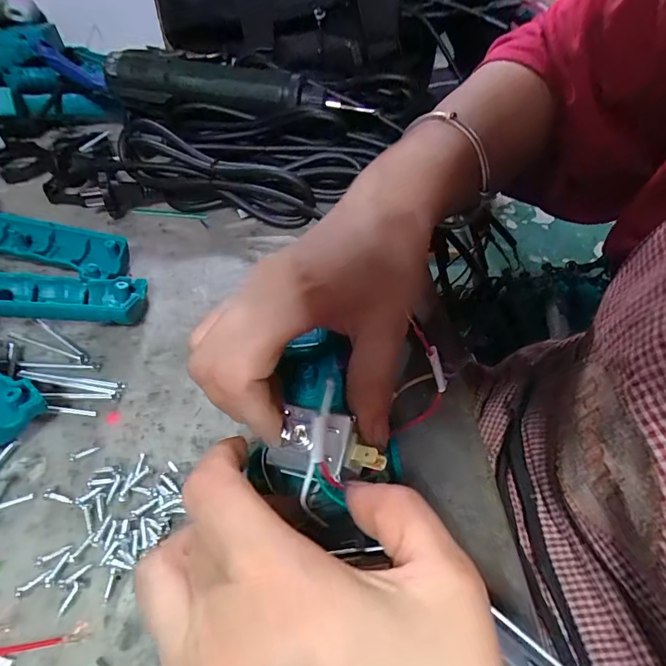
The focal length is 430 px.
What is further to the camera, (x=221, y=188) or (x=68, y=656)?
(x=221, y=188)

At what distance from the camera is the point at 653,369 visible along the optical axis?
17.4 centimetres

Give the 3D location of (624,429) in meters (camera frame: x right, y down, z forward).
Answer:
(0.130, 0.043, 0.191)

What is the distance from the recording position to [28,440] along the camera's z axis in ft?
0.752

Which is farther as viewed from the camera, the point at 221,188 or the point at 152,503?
the point at 221,188

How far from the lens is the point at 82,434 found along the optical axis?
23.3 centimetres

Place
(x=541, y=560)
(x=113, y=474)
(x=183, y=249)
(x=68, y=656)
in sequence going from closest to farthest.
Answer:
1. (x=68, y=656)
2. (x=113, y=474)
3. (x=541, y=560)
4. (x=183, y=249)

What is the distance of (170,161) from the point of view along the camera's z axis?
33.5cm

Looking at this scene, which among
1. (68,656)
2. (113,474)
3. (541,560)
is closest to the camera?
(68,656)

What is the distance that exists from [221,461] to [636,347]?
18.1cm

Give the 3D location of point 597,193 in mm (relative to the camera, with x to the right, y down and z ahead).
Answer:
(191, -100, 307)

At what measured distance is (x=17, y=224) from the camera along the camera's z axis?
32.3cm

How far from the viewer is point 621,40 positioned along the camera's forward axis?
0.764ft

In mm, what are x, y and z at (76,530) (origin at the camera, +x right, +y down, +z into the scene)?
(-121, 93, 201)

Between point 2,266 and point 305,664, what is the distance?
35.3cm

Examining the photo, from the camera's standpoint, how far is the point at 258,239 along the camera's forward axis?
338 millimetres

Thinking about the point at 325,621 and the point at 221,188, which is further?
the point at 221,188

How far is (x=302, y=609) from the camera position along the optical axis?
0.105 metres

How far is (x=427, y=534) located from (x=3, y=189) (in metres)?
0.468

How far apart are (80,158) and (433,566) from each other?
0.393 m

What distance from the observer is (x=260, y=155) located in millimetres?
386

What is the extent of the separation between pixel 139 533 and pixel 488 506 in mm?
165

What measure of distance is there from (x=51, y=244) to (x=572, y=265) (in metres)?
1.329
